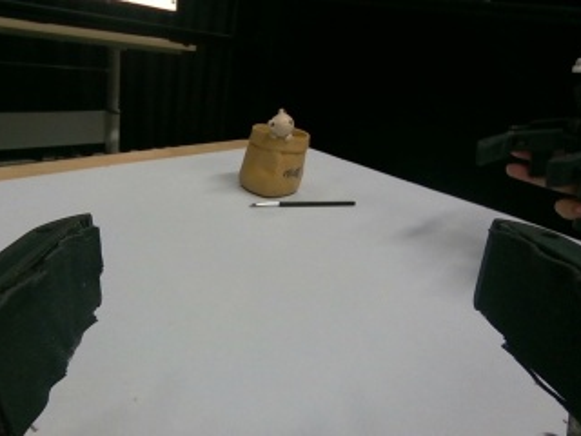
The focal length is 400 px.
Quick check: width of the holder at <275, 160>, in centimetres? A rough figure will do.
About 7 centimetres

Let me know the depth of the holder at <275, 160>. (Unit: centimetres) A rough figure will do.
About 48 centimetres

